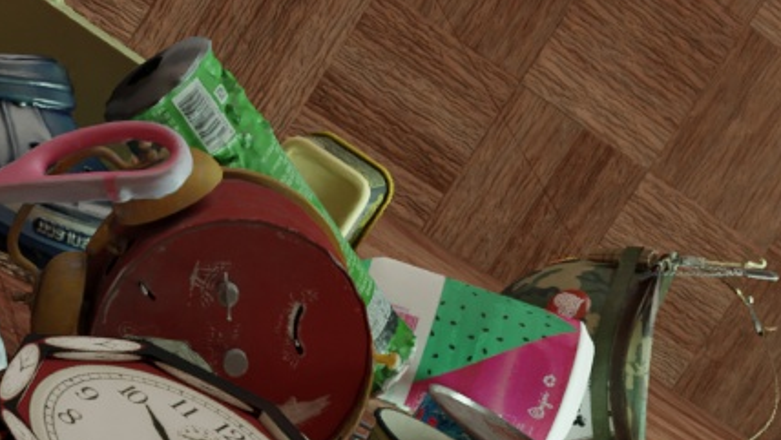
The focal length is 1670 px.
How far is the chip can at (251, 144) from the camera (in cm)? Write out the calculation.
Edge pixels: (127, 73), (411, 364)
Actual size across the line of sight ≈ 22.7 cm
Size in the image = √((411 − 127)² + (364 − 73)²) = 407 px
Distance from the camera = focal length × actual size ÷ size in the image = 1670 × 22.7 ÷ 407 = 93.1 cm
